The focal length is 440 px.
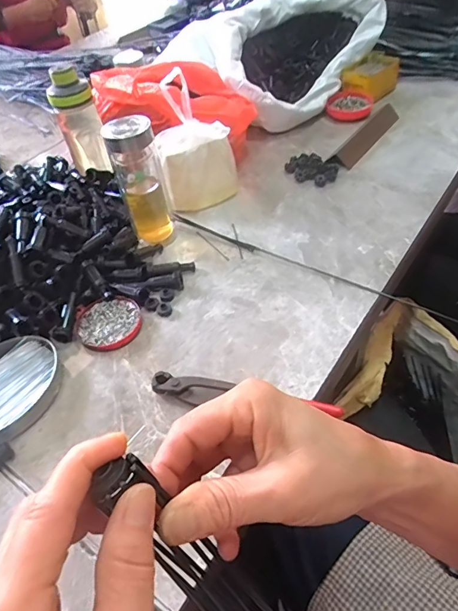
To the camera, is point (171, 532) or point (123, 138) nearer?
point (171, 532)

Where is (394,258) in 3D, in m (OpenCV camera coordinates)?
(0.223, -0.063, 0.596)

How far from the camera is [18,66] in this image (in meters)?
1.12

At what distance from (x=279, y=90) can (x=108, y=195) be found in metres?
0.41

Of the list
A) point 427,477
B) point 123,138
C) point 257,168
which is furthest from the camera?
point 257,168

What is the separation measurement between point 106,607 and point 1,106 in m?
1.19

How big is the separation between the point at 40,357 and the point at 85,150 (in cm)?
38.8

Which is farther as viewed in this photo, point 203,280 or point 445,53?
point 445,53

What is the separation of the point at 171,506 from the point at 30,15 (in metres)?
1.57

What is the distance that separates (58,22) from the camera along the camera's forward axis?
1.53 meters

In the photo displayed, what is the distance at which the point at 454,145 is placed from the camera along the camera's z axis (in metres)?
0.77

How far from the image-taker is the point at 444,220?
0.87 m

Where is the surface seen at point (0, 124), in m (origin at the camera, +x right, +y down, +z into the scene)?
(-0.525, -0.416, 1.025)

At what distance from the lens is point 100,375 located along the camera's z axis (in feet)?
1.69

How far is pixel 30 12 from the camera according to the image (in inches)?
51.57

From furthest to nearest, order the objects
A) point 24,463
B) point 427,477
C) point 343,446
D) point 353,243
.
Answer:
1. point 353,243
2. point 24,463
3. point 427,477
4. point 343,446

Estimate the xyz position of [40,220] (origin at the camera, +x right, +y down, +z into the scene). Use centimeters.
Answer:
(-26.1, -11.8, 61.7)

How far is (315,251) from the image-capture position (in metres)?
0.62

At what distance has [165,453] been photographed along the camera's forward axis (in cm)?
21.9

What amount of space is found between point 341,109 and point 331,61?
11.1cm

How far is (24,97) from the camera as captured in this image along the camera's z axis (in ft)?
3.50

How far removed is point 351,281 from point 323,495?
0.41 metres

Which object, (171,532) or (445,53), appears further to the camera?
(445,53)
